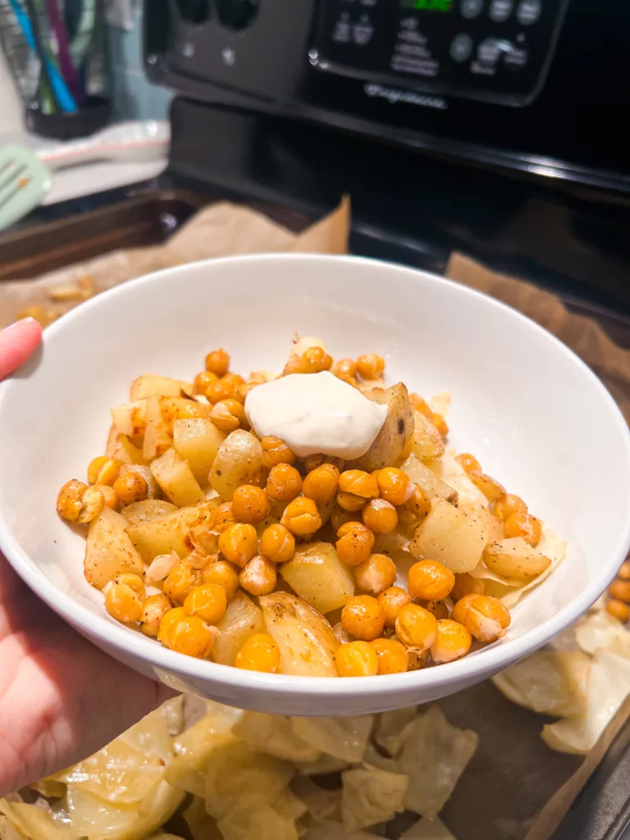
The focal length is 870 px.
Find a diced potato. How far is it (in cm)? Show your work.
Location: (169, 531)
Edges: (135, 547), (216, 505)
Apparent span = √((216 - 135)² + (547 - 505)²) = 91 px
Physical span ≈ 2.1 cm
Depth = focal length × physical span / apparent span = 870 × 2.1 / 91 = 20.1 cm
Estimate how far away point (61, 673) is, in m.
0.198
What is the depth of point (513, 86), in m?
0.264
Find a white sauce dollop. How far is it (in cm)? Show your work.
Location: (316, 414)
Edges: (245, 400), (381, 427)
Apparent span = √((381 - 245)² + (427 - 400)²) = 139 px
Physical span ≈ 3.3 cm
Depth = focal length × physical span / apparent span = 870 × 3.3 / 139 = 20.7 cm
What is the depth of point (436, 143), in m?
0.288
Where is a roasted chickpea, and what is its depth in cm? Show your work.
Location: (482, 617)
Edges: (455, 604), (508, 627)
Apparent span = √((508 - 455)² + (627 - 604)²) = 58 px
Physical span ≈ 1.2 cm
Depth = focal length × physical span / apparent span = 870 × 1.2 / 58 = 18.0 cm
